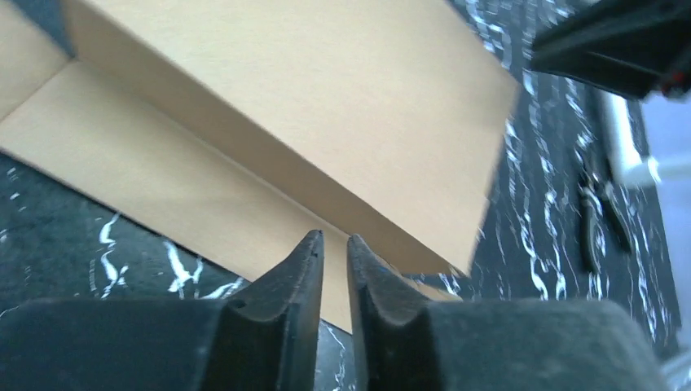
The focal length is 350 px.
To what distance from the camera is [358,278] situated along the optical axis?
0.309 feet

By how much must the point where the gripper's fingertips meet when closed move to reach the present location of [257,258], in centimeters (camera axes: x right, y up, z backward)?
(-4.9, -2.0, -7.2)

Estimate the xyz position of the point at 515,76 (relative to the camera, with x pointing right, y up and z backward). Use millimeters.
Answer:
(203, 141, -402)

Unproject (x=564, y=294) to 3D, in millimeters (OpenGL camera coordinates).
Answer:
(263, -112, -406)

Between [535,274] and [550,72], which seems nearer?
[550,72]

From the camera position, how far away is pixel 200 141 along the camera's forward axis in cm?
21.3

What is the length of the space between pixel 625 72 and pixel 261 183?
0.262m

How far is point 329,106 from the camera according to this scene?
0.192 meters

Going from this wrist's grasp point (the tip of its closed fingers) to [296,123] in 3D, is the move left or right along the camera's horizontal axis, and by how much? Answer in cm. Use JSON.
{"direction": "left", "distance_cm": 2.0}

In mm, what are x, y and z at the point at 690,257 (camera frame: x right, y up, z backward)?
(570, -94, -565)

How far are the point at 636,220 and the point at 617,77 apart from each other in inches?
15.09

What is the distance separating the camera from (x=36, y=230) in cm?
16.9

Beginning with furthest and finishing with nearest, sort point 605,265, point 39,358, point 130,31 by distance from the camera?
point 605,265 → point 130,31 → point 39,358

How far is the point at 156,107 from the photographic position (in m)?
0.202

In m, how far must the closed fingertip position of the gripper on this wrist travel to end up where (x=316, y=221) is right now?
0.097

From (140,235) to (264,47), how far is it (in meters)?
0.120

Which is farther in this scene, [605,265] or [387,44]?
[605,265]

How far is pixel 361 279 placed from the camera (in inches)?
3.66

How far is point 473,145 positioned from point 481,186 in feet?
0.098

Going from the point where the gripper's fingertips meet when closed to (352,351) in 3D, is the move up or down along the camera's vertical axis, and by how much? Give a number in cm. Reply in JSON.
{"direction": "down", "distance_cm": 9.0}

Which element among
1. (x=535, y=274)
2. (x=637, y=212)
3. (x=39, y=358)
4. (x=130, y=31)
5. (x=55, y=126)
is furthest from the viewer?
(x=637, y=212)

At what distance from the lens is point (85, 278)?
0.578 feet

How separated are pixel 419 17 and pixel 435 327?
24.9cm

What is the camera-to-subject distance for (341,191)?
198 millimetres

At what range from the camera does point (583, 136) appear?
466 mm

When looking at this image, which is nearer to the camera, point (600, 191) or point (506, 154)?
point (506, 154)

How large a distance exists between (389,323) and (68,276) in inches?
7.63
